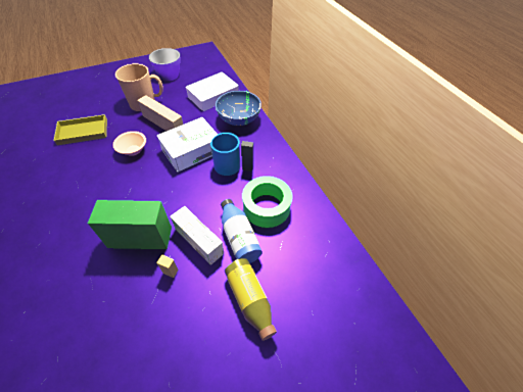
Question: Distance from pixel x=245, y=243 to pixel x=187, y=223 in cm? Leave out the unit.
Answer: 13.4

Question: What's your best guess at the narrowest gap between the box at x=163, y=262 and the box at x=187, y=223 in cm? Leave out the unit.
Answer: 5.4

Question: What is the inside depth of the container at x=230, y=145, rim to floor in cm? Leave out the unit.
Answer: 7.7

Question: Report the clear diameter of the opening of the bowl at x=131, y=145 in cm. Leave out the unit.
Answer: 7.4

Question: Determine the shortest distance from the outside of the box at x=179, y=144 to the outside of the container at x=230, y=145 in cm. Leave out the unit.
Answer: 1.6

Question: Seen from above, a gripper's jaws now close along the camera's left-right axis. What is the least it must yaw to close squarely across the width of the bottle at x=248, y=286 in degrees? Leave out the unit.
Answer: 28

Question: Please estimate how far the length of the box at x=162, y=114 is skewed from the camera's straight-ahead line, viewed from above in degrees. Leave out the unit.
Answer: 53

